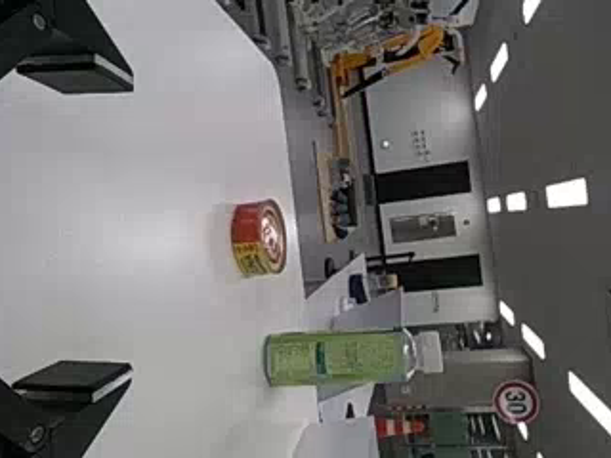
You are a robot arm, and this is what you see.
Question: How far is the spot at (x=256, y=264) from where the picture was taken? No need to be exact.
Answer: Approximately 41 centimeters

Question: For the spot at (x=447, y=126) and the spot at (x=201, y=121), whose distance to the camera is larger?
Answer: The spot at (x=447, y=126)

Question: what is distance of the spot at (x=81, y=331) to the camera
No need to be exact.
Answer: Approximately 23 centimeters

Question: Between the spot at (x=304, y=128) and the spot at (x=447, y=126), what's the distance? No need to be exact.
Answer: Approximately 665 centimeters

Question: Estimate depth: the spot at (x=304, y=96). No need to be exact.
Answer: Approximately 481 centimeters

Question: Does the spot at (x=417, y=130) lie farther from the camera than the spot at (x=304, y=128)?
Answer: Yes

